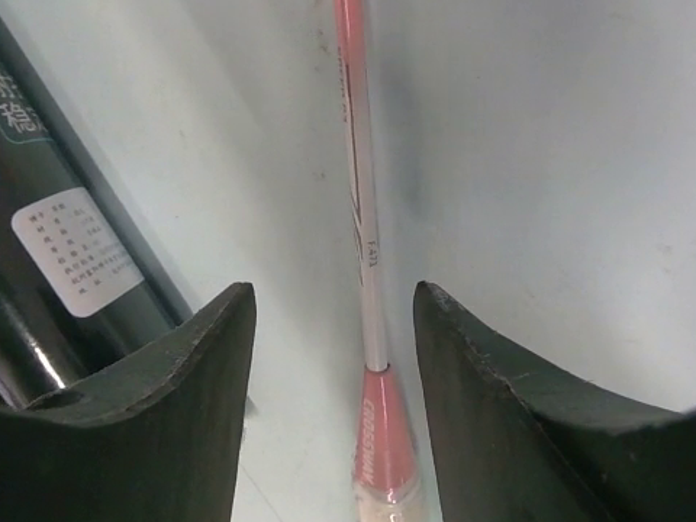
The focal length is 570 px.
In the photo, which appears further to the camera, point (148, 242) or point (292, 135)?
point (148, 242)

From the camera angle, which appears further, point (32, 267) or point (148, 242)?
point (148, 242)

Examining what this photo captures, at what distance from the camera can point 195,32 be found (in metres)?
0.170

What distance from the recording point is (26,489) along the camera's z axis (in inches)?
1.89

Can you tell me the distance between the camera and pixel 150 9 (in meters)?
0.175

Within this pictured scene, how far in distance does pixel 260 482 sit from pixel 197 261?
117mm

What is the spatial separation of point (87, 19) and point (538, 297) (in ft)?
0.569

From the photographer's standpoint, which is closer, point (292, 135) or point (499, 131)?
point (499, 131)

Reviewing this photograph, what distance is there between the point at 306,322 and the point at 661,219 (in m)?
0.119

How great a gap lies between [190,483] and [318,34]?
11.6 centimetres

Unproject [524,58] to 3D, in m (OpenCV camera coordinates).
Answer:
(0.041, -0.047, 0.129)

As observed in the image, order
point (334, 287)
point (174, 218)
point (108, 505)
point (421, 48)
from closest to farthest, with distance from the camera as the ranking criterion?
point (108, 505) < point (421, 48) < point (334, 287) < point (174, 218)

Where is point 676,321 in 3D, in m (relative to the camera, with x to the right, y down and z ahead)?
(0.081, 0.015, 0.140)

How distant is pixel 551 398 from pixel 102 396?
60 millimetres

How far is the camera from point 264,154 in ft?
0.588

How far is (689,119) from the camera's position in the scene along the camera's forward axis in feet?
0.391

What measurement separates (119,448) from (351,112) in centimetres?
10.7

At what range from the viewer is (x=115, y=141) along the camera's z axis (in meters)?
0.210

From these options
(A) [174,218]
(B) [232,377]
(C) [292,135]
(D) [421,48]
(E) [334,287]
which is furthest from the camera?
(A) [174,218]

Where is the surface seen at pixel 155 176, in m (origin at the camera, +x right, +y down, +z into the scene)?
(-0.072, -0.032, 0.208)

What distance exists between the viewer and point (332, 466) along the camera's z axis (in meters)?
0.237

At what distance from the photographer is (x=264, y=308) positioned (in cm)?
21.3

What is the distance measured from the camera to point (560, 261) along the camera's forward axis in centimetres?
14.7
